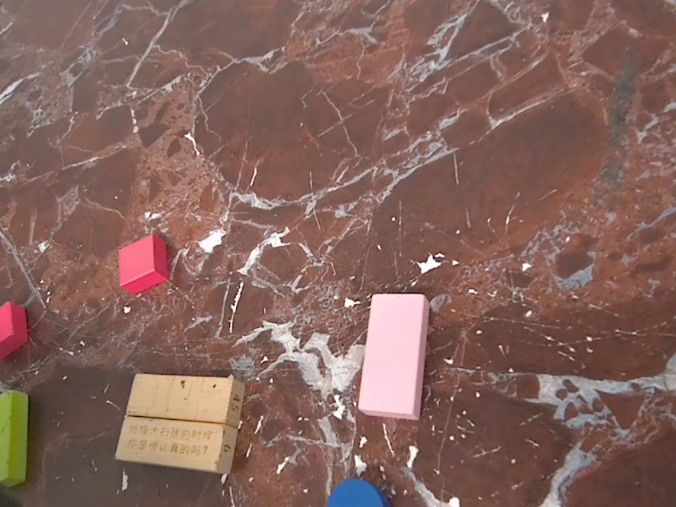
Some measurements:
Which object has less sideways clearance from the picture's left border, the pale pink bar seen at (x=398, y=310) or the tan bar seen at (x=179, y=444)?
The tan bar.
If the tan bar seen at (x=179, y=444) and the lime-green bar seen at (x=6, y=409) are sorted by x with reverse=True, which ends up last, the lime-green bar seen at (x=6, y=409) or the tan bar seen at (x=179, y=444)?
The lime-green bar.
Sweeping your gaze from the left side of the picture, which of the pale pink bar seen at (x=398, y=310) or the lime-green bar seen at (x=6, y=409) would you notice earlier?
The lime-green bar.
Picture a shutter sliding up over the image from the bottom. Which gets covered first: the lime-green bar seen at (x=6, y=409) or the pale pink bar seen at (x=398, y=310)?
The lime-green bar.
